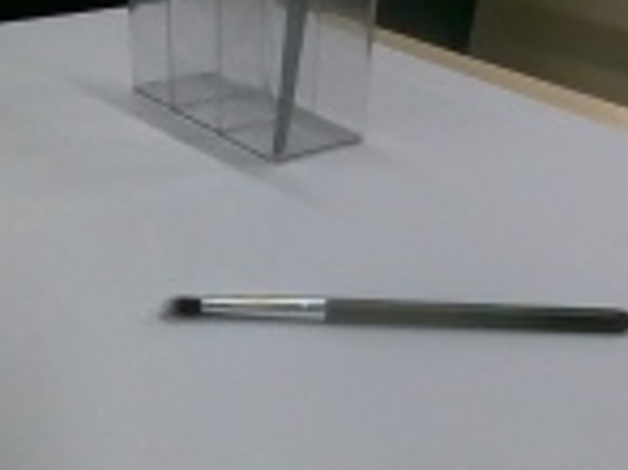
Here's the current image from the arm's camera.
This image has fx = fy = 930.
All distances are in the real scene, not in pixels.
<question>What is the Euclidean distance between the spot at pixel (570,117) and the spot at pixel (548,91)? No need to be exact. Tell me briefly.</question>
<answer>Around 0.12 m.</answer>
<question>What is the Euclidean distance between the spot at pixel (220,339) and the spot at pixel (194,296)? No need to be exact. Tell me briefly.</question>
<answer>Around 0.03 m.</answer>
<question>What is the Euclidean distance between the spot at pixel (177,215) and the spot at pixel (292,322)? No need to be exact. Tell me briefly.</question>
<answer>Around 0.09 m.</answer>
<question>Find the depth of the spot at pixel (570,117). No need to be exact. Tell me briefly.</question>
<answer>Roughly 0.49 m.</answer>
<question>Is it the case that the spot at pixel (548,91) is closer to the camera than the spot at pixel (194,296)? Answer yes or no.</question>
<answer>no</answer>
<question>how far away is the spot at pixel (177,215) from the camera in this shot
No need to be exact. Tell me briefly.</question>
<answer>About 0.37 m.</answer>
